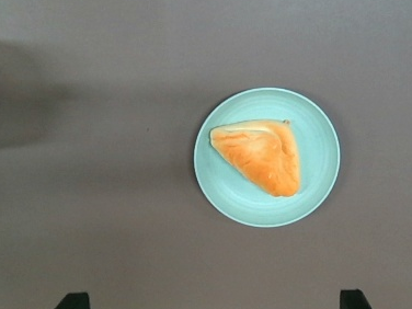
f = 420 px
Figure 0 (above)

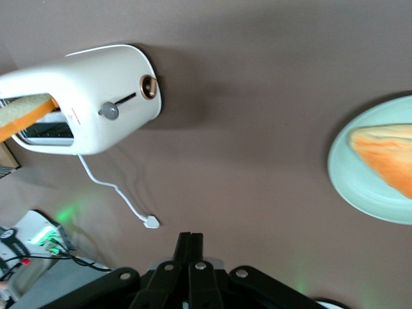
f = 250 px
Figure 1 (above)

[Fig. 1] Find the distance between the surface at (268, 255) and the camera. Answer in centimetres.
55.6cm
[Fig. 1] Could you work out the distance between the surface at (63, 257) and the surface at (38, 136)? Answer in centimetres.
81.8cm
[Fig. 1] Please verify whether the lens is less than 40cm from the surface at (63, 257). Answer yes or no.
no
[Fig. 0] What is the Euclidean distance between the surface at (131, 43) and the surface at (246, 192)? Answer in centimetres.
25.6cm
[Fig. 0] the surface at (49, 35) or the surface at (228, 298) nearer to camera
the surface at (49, 35)
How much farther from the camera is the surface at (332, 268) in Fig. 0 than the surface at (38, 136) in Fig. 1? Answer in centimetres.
24.1cm
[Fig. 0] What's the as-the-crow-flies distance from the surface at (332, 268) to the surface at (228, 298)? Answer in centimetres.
16.7cm
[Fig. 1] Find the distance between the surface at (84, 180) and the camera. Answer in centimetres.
70.1cm
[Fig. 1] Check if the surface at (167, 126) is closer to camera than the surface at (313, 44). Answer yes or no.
no
